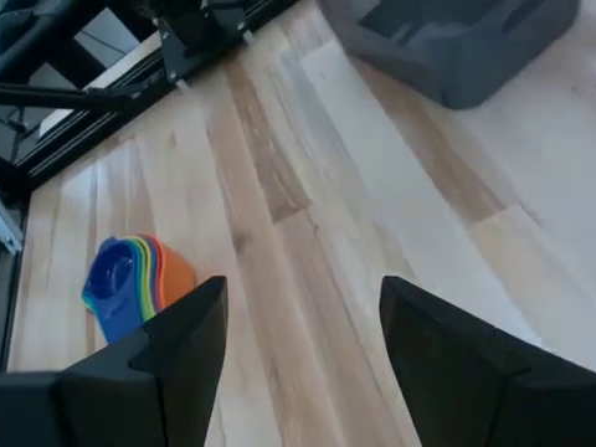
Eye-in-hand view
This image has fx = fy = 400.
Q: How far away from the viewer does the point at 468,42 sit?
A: roughly 29.7cm
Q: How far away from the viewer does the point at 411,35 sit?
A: roughly 35.3cm
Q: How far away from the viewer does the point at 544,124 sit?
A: roughly 29.3cm
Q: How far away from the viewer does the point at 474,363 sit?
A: roughly 6.8cm
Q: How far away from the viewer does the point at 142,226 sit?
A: roughly 43.8cm
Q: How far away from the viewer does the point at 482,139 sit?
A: roughly 30.8cm
